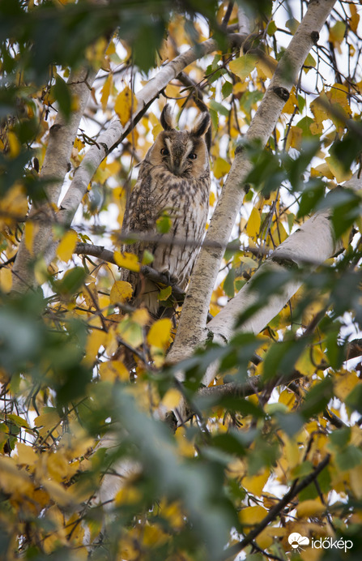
| object width the tree branch at (276, 509) | 0.012 metres |
| depth of the tree branch at (276, 509) | 1.060 metres |
| distance the green leaf at (317, 398) to the tree branch at (276, 509) | 0.177 metres |
